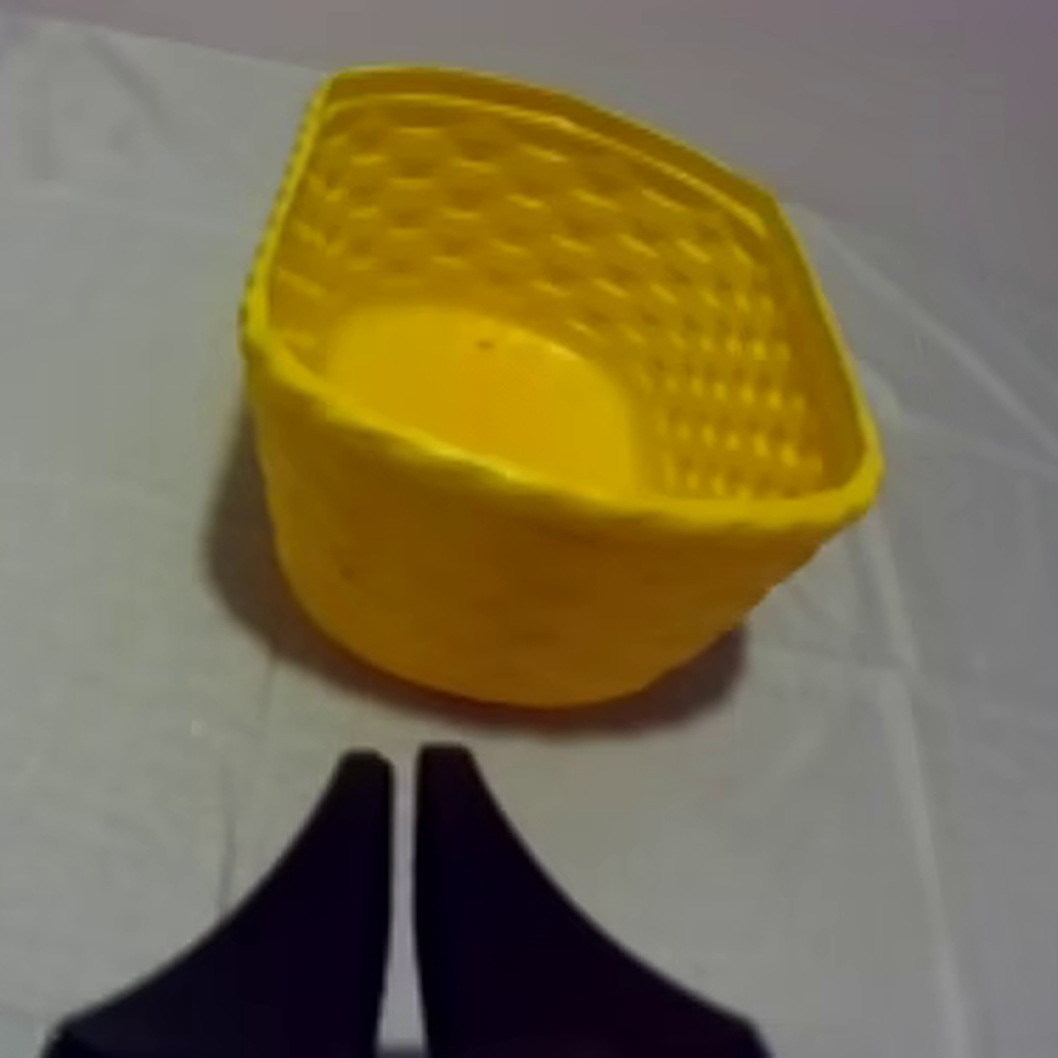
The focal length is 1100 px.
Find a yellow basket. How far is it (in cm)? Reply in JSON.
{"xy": [471, 513], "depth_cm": 25.2}
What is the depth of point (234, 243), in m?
0.45
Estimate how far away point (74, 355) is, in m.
0.38
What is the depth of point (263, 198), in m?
0.48
